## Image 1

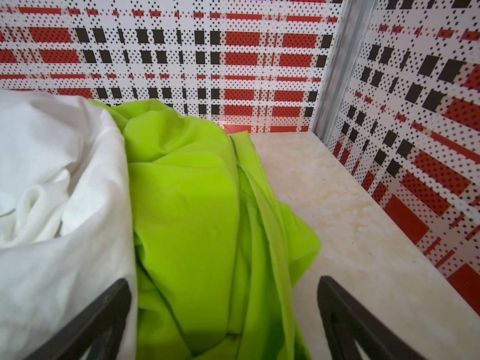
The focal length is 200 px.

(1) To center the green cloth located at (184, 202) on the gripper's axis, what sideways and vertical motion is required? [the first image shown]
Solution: The move is 1.0 inches left and 0.6 inches up.
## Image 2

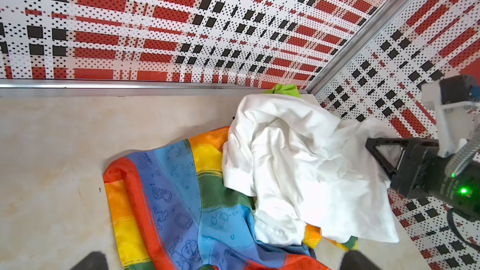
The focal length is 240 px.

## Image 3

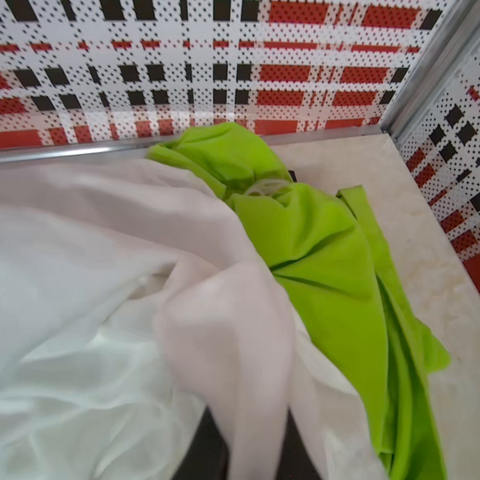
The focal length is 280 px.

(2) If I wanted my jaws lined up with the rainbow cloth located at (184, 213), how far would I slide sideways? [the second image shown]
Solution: About 2.0 inches left, I think.
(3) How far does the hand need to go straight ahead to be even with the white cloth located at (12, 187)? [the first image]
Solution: It's 1.8 inches.
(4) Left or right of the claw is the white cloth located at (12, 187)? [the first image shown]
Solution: Pretty sure it's left.
